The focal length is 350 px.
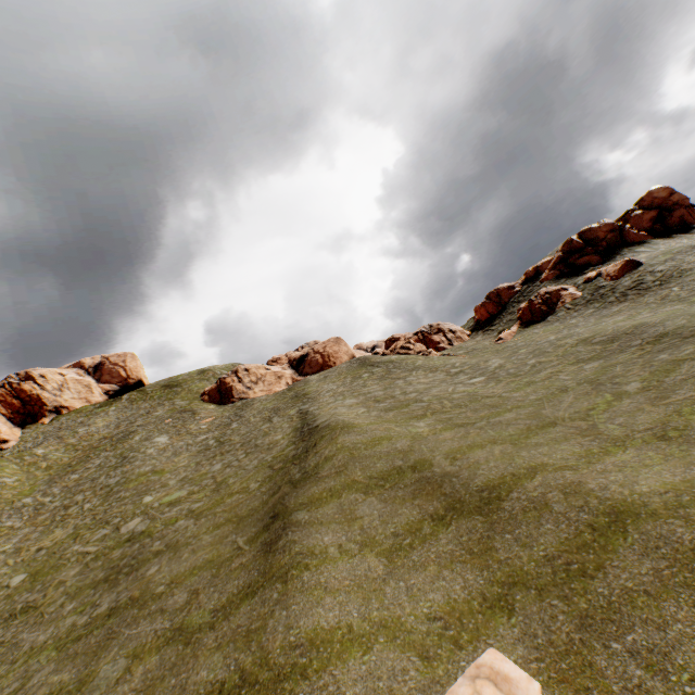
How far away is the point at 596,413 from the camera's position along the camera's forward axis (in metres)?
14.0

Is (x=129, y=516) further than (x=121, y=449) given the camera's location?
No

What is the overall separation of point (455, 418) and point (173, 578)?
14538mm

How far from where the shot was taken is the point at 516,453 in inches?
498

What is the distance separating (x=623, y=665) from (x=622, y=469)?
549cm

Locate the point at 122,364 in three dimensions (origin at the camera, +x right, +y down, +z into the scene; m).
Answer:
(-47.01, 3.51, 72.50)

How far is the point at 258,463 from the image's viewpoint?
2323 cm

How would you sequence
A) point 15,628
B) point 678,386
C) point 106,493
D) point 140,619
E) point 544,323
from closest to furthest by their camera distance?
1. point 140,619
2. point 678,386
3. point 15,628
4. point 106,493
5. point 544,323

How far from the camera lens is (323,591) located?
908 centimetres

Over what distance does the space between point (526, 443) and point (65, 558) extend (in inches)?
985

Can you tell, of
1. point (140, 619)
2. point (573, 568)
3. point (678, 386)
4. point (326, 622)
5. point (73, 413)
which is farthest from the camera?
point (73, 413)

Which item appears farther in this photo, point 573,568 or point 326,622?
point 326,622

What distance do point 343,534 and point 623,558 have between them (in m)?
7.50

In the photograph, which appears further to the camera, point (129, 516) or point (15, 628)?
point (129, 516)

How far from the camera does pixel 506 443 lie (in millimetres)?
13781

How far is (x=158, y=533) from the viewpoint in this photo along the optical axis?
61.1 feet

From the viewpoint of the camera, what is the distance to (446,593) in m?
8.18

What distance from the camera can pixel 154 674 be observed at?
8.99 m

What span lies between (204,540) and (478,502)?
12190mm

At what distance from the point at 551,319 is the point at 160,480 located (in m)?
39.0

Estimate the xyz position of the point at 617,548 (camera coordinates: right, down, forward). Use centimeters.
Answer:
(570, 426, 734)

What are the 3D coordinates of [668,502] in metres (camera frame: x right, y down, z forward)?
(7.19, 3.47, 7.78)

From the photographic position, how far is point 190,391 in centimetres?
6259
